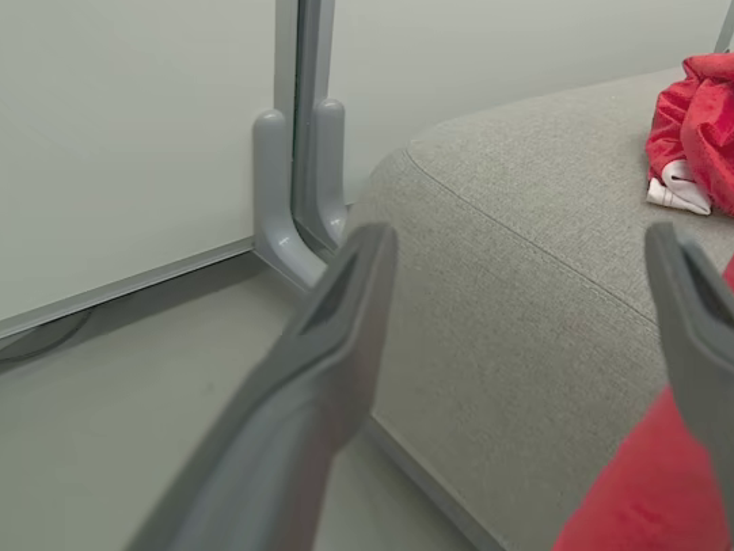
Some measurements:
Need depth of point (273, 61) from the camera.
73 cm
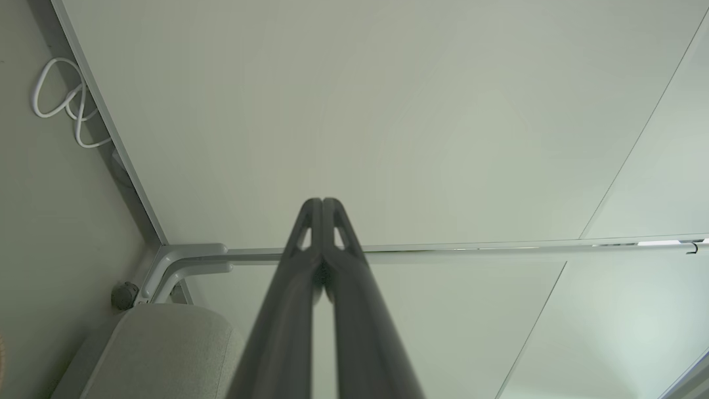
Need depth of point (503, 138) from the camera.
70 cm
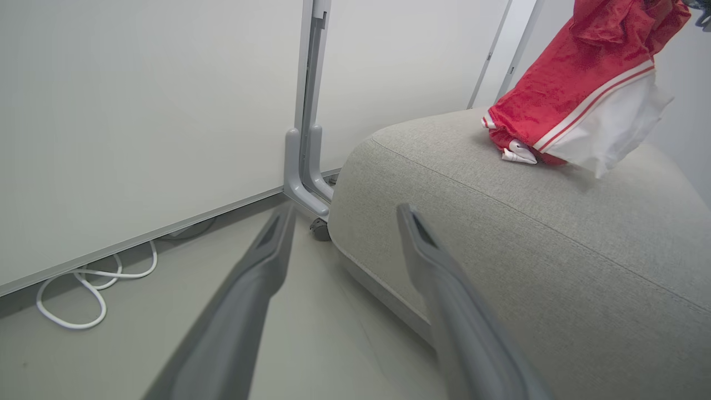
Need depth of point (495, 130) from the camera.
41 cm
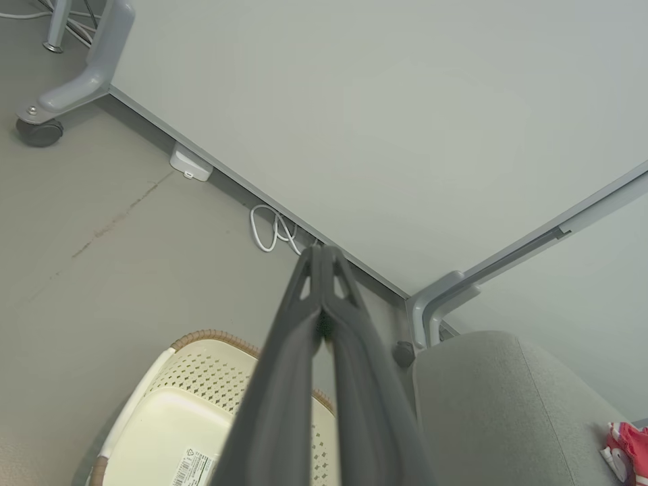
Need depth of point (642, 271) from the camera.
78 cm
